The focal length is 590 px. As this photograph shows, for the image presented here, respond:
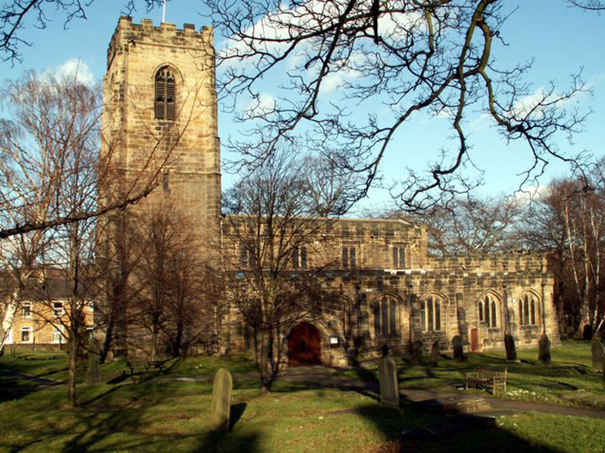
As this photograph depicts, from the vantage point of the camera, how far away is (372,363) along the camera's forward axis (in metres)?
28.7

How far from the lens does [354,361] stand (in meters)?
28.8

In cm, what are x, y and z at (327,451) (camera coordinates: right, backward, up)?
(48, -1118, -427)

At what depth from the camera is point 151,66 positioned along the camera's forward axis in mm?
33663

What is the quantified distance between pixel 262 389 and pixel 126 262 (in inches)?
320

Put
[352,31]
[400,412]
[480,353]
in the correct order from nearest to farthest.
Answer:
[352,31]
[400,412]
[480,353]

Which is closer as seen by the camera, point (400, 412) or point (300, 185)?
point (400, 412)

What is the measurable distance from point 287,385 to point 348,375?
12.7 ft

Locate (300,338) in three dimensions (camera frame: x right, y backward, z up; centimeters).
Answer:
(-12, -2864, -544)

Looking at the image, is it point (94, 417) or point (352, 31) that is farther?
point (94, 417)

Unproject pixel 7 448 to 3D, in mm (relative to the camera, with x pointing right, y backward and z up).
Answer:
(-6170, -12379, -4653)

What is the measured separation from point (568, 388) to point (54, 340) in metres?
44.4

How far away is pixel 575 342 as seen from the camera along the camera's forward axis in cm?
3889

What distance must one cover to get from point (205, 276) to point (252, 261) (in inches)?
212

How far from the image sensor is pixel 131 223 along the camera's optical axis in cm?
2827

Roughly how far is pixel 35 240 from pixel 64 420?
15.4 ft

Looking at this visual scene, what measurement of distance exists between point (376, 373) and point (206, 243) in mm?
11796

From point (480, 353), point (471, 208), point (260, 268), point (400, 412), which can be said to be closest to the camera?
point (471, 208)

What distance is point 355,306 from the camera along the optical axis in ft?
99.2

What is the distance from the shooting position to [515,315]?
36.2 m

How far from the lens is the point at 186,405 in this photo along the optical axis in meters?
17.1

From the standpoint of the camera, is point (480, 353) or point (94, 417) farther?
point (480, 353)

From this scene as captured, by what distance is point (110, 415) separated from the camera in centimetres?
1584
